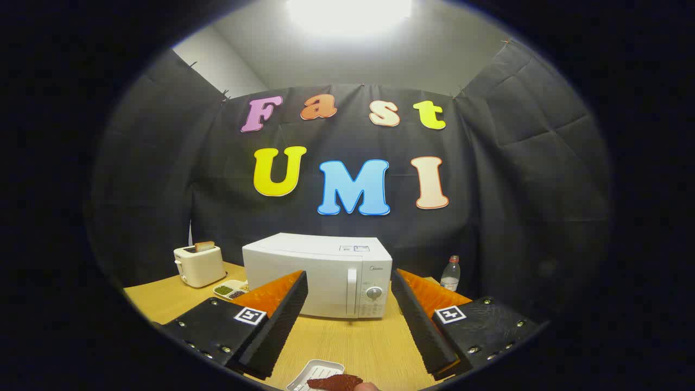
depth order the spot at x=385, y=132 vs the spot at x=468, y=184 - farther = spot at x=385, y=132
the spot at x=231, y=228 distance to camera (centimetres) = 81.3
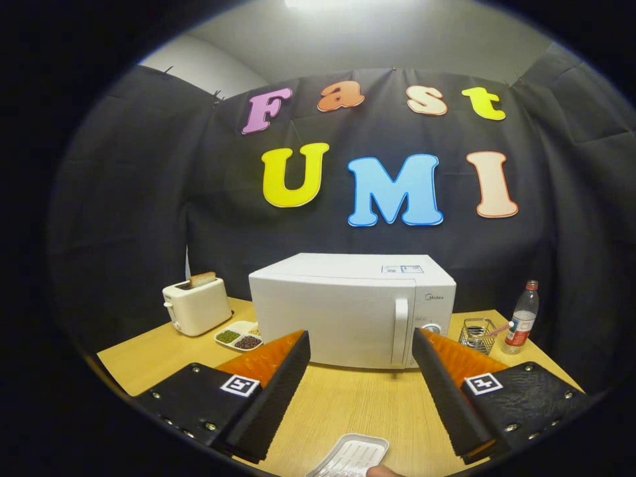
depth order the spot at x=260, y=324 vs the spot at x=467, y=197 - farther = spot at x=467, y=197
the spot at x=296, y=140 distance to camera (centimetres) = 89.2
